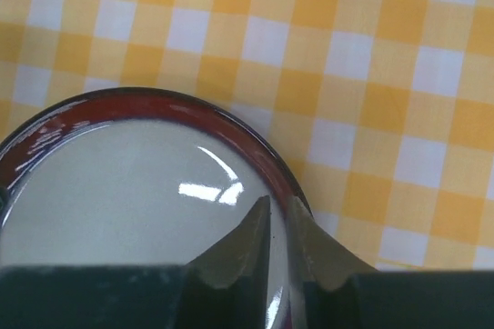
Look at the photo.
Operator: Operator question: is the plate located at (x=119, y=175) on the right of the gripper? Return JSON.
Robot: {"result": false}
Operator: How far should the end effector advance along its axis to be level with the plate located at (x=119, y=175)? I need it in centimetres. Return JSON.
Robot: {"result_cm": 5}
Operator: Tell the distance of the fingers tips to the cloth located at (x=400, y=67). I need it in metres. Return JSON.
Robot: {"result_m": 0.12}
